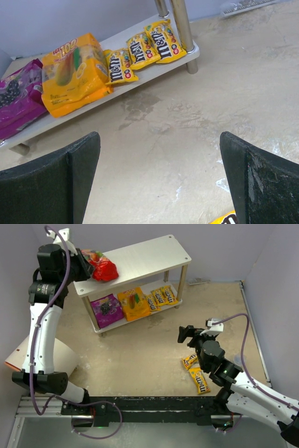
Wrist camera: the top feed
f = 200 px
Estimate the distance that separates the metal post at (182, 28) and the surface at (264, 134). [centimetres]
Approximately 24.4 cm
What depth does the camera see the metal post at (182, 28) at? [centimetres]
Approximately 37.8 cm
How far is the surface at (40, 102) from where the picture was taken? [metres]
Approximately 0.422 m
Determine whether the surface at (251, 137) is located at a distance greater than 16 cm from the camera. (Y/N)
Y
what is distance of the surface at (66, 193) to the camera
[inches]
Approximately 3.9 in
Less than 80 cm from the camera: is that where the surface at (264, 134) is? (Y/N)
Y
